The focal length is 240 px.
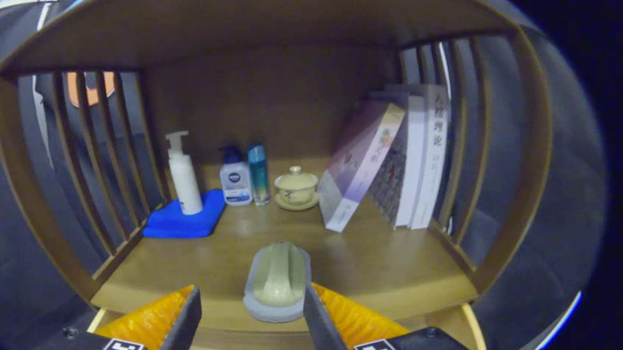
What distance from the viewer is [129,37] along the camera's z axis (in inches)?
7.38

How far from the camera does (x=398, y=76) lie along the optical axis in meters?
0.43

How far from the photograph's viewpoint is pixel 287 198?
0.44 m

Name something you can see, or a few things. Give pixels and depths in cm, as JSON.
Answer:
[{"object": "lidded cup", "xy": [296, 188], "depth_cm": 42.9}, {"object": "pump bottle", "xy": [183, 174], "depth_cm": 39.0}, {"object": "countertop", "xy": [381, 266], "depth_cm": 29.7}, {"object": "blue cloth", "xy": [184, 220], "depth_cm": 37.0}]

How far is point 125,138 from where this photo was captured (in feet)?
1.07

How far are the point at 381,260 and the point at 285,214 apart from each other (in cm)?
21.1

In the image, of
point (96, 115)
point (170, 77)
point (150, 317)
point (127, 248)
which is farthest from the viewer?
point (96, 115)

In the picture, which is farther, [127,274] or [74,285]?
[127,274]

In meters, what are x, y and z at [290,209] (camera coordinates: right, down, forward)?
(-0.038, 0.074, 0.448)

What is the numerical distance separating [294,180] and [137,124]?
353mm

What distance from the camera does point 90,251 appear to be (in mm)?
725

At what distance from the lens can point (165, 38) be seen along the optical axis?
0.24m

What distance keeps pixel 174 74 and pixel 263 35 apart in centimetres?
20.5

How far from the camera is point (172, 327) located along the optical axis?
0.07 meters

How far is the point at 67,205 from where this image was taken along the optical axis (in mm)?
633

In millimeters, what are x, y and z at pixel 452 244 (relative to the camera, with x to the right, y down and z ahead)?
(230, 112, 307)

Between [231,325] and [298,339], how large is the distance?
0.247 ft
